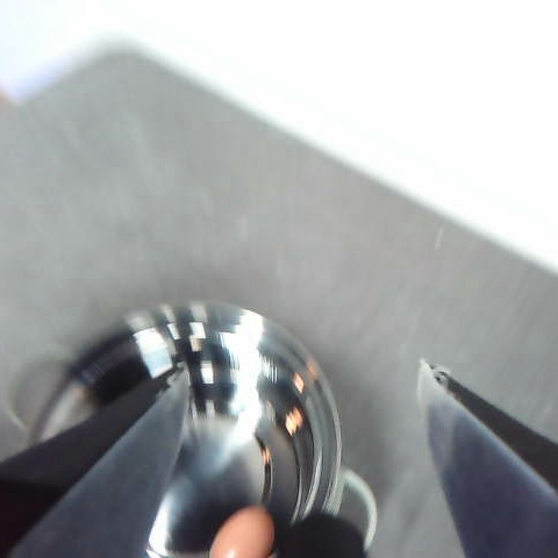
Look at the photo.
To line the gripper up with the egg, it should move five centimetres to the left and twenty-five centimetres down.
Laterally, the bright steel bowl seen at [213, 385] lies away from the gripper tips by nine centimetres to the left.
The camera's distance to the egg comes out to thirty-nine centimetres.
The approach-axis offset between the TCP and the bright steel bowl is twenty-seven centimetres.
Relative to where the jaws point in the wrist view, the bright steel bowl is eighteen centimetres down.
